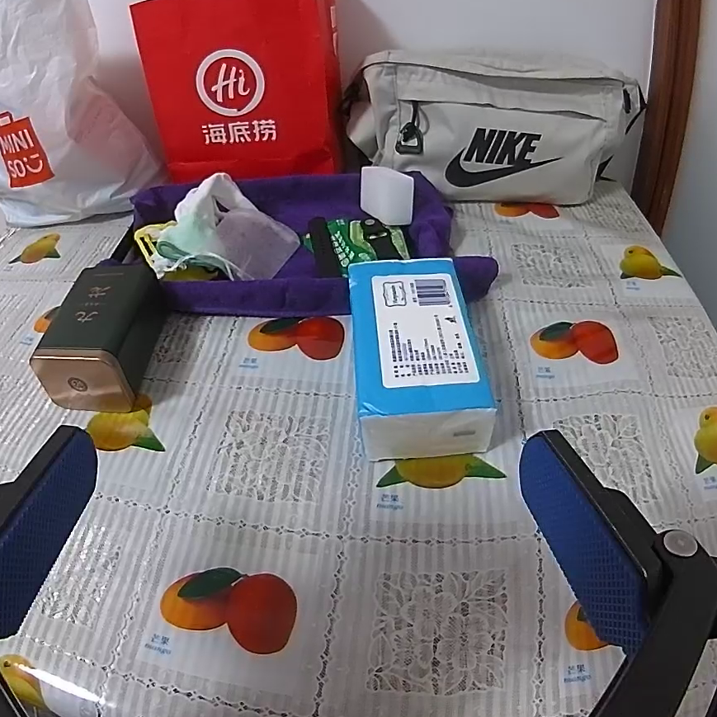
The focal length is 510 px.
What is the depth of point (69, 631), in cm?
23.9
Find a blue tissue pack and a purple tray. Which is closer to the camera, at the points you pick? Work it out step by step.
Blue tissue pack: pixel (419, 349), depth ≈ 33.8 cm
Purple tray: pixel (266, 295), depth ≈ 45.2 cm
Comparison: 33.8 < 45.2
Answer: blue tissue pack
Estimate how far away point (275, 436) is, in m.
0.361
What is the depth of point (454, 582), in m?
0.257
